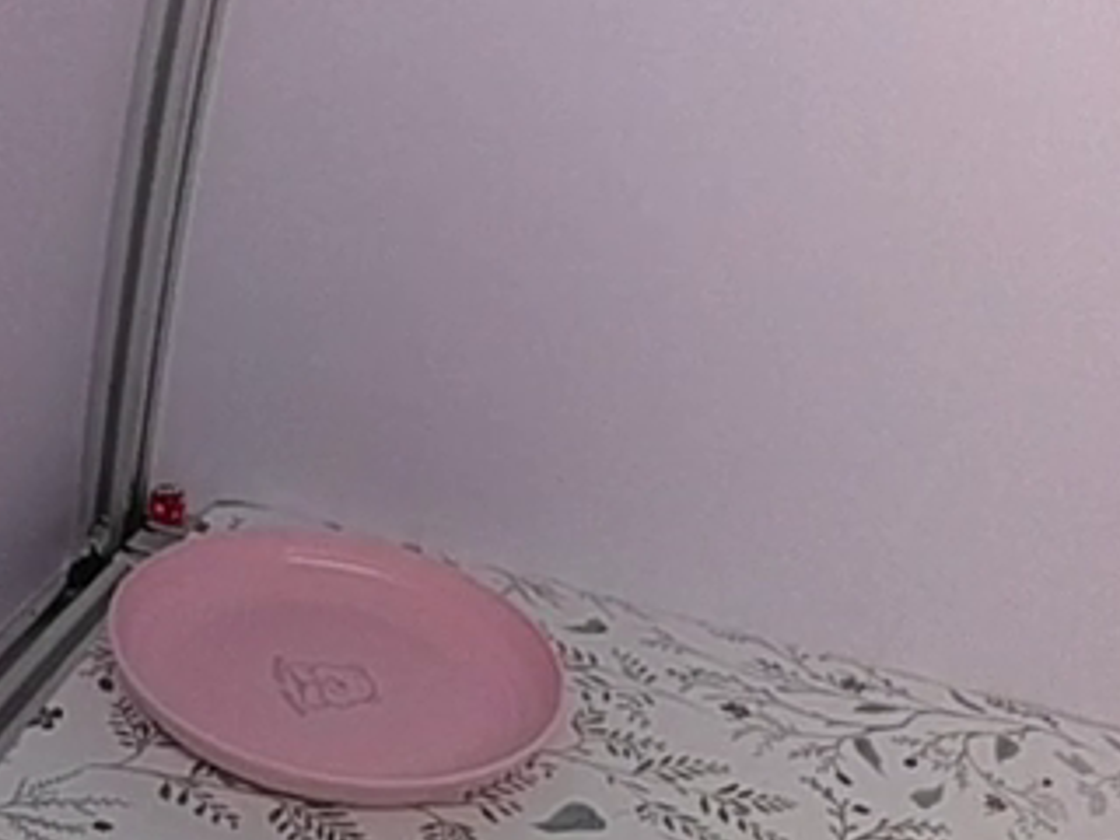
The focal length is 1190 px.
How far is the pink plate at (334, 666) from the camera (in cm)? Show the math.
Physical size: about 19.4 cm
Opposite edges: (120, 668), (558, 668)
Size in the image = 558 - 120 = 438 px
Distance from the camera = focal length * physical size / size in the image = 1190 * 19.4 / 438 = 52.7 cm
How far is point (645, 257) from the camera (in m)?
0.589
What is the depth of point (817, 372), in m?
0.598
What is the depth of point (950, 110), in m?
0.535
